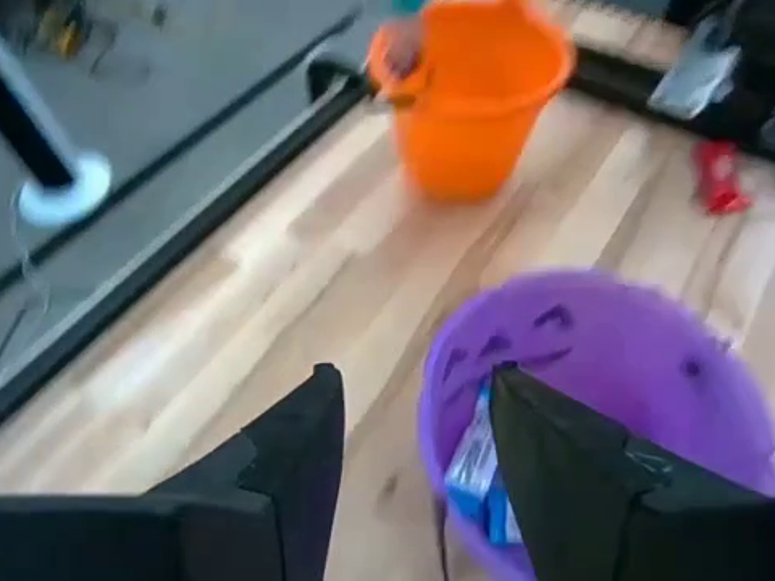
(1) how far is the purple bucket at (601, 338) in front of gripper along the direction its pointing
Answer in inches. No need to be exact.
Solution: 8
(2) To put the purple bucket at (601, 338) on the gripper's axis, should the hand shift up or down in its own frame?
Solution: down
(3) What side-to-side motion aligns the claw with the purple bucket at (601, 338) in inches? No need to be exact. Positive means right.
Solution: 5
